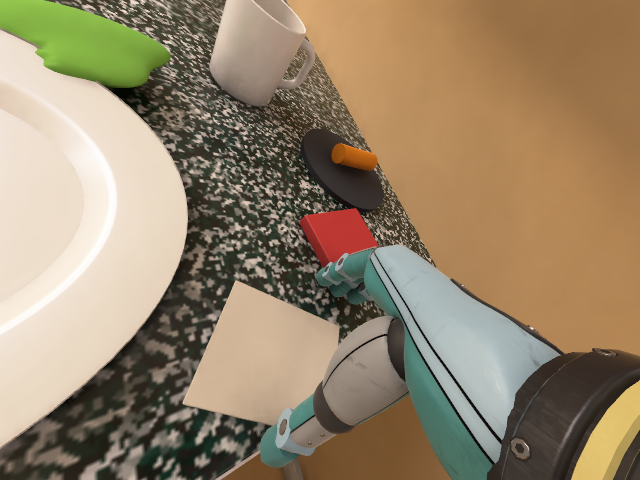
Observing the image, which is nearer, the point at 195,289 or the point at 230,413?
the point at 230,413

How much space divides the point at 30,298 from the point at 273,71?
11.43 inches

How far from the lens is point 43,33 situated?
0.173 metres

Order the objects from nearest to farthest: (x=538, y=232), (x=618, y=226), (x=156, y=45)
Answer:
1. (x=156, y=45)
2. (x=618, y=226)
3. (x=538, y=232)

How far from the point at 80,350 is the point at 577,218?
0.528 m

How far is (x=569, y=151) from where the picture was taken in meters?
0.350

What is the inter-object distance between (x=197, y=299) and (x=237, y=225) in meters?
0.072

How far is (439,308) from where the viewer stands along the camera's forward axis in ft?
0.270

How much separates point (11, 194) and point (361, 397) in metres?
0.204

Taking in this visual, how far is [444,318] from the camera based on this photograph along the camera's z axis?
78 mm

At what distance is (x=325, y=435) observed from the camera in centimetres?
11.2

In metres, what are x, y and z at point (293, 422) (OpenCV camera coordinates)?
(-0.013, 0.088, 0.120)

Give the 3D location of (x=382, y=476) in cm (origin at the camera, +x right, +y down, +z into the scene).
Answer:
(15.4, 58.1, 61.3)

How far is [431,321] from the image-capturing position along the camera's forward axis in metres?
0.080

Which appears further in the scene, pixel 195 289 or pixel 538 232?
pixel 538 232

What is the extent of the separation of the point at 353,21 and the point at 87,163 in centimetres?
71.6

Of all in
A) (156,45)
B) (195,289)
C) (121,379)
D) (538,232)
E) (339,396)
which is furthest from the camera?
(538,232)

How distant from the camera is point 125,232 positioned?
14.8cm

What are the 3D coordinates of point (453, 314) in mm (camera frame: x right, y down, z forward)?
(42, 23, 78)

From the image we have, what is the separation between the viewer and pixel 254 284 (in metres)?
0.197

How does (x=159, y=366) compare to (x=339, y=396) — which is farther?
(x=159, y=366)

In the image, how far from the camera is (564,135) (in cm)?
35.3

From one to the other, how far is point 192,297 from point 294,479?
1.060 metres
